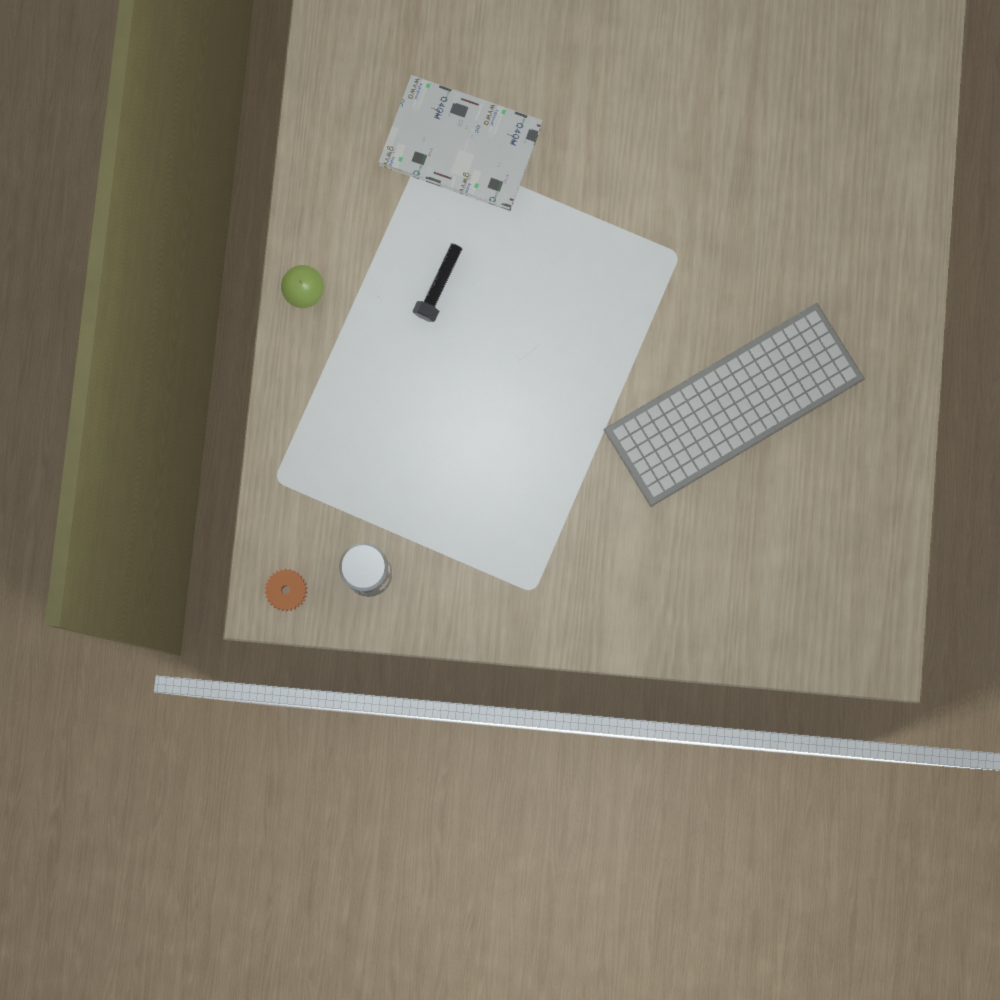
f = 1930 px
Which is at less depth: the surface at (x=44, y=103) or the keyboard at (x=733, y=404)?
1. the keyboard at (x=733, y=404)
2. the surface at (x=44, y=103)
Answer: 1
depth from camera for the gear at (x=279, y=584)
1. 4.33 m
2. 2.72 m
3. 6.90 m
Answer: 2
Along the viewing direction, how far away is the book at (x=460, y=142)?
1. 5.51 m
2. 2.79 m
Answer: 2
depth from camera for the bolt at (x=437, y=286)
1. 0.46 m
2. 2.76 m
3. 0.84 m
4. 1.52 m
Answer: 2
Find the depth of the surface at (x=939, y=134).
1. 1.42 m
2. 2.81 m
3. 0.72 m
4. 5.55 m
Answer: 2
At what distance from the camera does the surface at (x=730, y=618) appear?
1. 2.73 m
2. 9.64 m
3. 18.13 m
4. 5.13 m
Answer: 1
